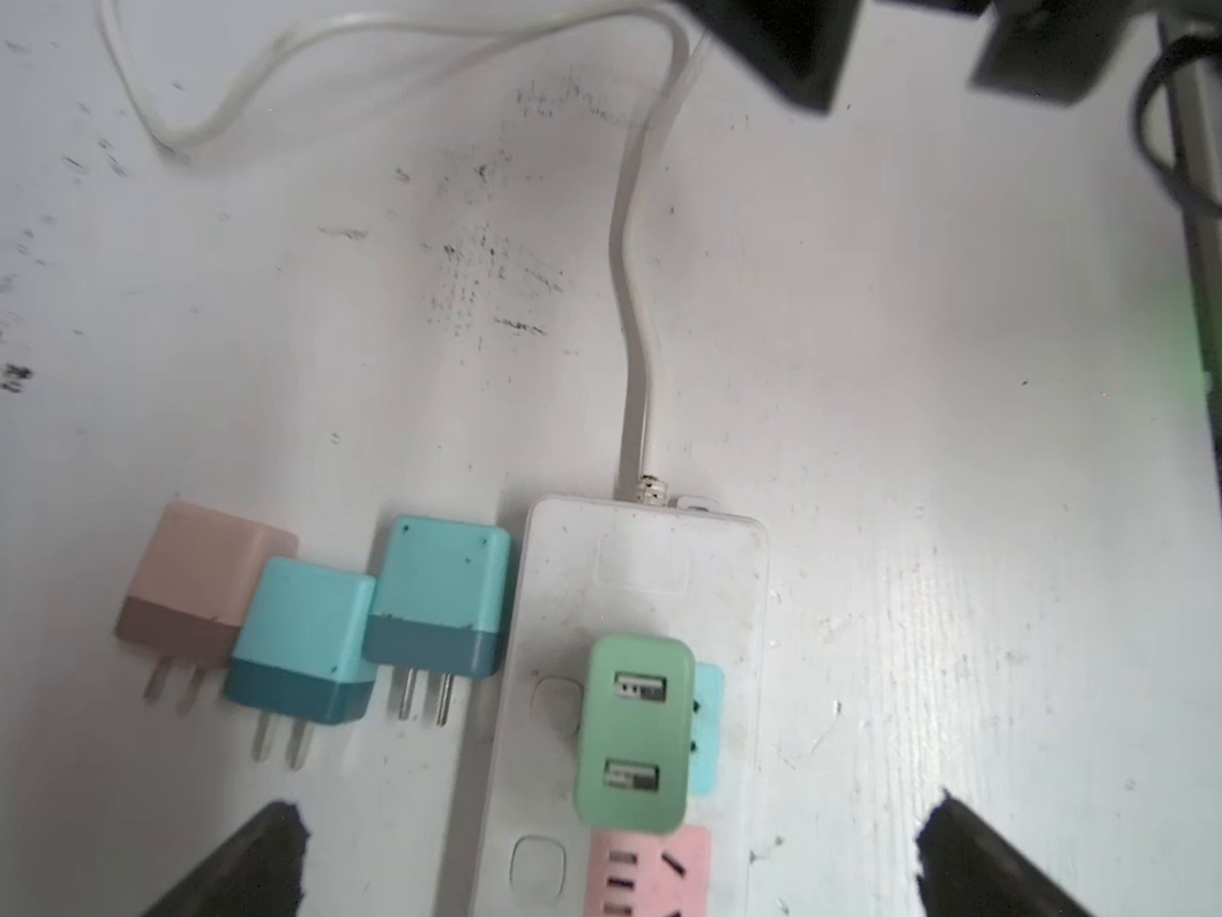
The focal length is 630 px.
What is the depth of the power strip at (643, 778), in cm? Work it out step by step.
True span ≈ 7.6 cm
Edge pixels: (491, 768), (749, 786)
Span in pixels = √((749 - 491)² + (786 - 768)²) = 259 px
Distance from the camera = focal length × true span / span in pixels = 630 × 7.6 / 259 = 18.5 cm
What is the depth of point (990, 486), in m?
0.23
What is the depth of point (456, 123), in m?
0.27
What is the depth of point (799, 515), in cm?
22.9
